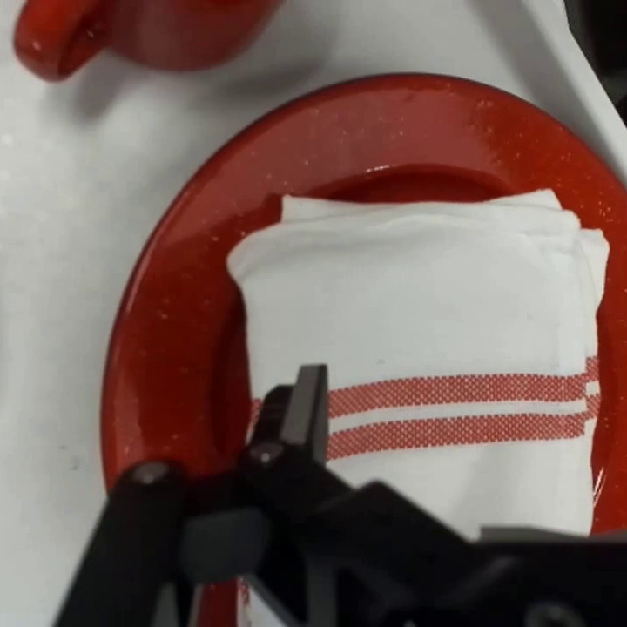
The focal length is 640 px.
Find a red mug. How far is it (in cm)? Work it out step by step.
Pixel: (171, 33)
Edges: (14, 40), (252, 40)
Size in pixels = 252 - 14 = 238 px
True size: about 7.5 cm
Distance = focal length * true size / size in pixels = 640 * 7.5 / 238 = 20.2 cm
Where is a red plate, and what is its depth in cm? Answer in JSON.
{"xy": [399, 138], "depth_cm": 25.3}
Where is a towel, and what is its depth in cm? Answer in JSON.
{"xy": [434, 297], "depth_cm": 22.4}
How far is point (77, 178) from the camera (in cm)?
22.1
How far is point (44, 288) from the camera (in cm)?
21.9
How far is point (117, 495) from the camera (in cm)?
10.2
